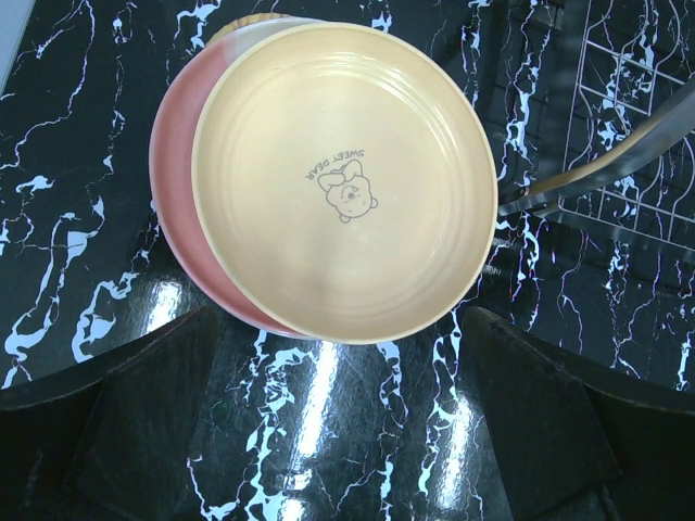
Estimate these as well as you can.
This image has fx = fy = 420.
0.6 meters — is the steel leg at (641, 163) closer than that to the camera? Yes
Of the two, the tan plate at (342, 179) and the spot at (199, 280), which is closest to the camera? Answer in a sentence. Weighing the tan plate at (342, 179) against the spot at (199, 280) for camera distance, the nearer is the spot at (199, 280).
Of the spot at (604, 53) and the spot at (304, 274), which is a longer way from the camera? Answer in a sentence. Given the spot at (604, 53) and the spot at (304, 274), the farther one from the lens is the spot at (604, 53).
